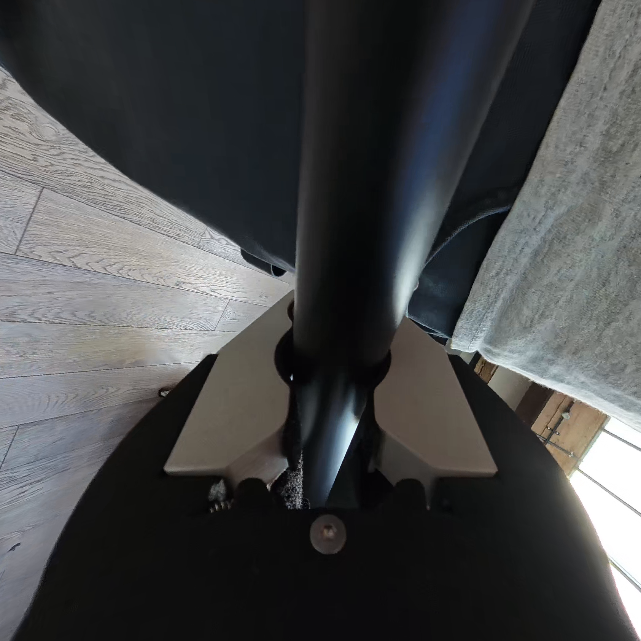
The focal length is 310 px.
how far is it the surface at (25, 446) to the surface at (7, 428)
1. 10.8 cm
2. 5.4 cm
1.
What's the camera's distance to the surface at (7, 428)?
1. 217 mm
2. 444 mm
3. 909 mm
3.
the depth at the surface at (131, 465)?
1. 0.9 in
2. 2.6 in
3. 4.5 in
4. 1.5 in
2.
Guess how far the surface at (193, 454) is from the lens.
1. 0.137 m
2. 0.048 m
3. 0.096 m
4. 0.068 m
4.
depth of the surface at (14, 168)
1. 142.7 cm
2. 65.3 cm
2.
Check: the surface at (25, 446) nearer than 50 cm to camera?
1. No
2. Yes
1.
